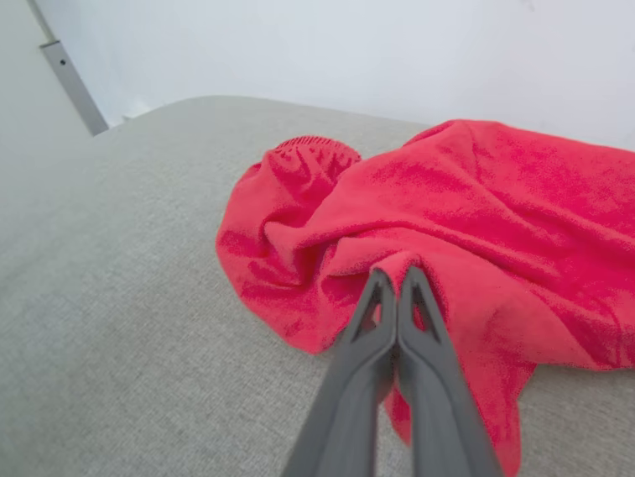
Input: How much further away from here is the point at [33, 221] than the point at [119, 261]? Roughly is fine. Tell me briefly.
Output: Something like 103 mm.
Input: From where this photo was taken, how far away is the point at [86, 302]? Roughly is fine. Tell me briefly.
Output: Approximately 273 mm.
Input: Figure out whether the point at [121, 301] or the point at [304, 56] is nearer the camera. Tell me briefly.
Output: I'd say the point at [121, 301].
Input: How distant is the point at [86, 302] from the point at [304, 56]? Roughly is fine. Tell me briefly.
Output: They're about 552 mm apart.
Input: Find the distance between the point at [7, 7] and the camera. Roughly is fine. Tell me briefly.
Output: 991 mm from the camera.
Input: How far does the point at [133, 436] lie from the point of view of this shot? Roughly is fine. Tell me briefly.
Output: The camera is 189 mm from the point at [133, 436].
